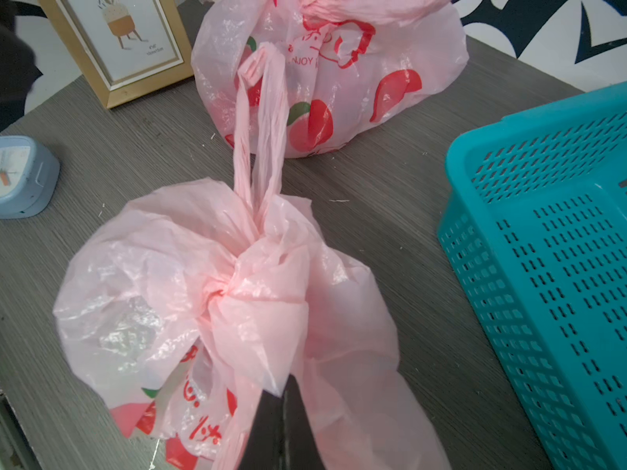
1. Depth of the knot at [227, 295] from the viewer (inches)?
3.7 inches
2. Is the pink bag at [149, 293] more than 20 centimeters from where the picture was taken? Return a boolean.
false
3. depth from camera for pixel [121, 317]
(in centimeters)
11.0 centimeters
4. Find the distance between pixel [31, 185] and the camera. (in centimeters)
27.4 centimeters
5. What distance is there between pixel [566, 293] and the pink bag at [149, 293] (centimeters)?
35.9 centimeters
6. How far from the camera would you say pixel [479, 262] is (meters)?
0.232 meters
